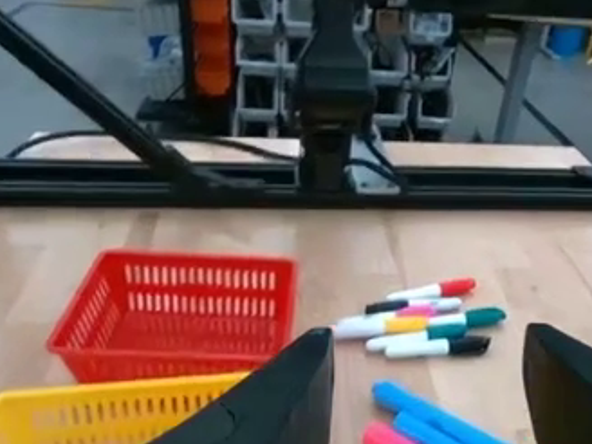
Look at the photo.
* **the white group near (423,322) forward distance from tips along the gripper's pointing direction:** 12.9 inches
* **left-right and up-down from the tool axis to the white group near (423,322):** 1.3 inches to the right; 6.6 inches down
